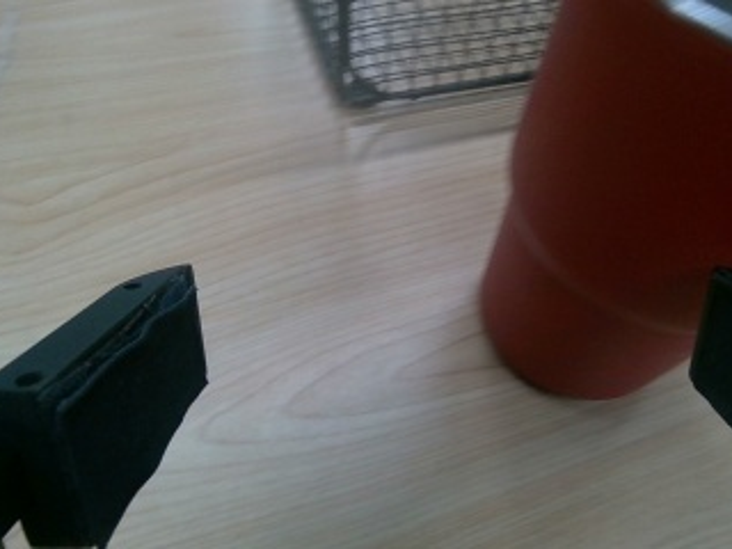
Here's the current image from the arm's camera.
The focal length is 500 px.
- The red cup at (x=689, y=195) to the spot at (x=145, y=264), how far?
- Roughly 184 millimetres.
- the depth at the spot at (x=543, y=490)?
- I'd estimate 156 millimetres.
- What's the depth to the spot at (x=168, y=124)?
- It's 241 millimetres away.
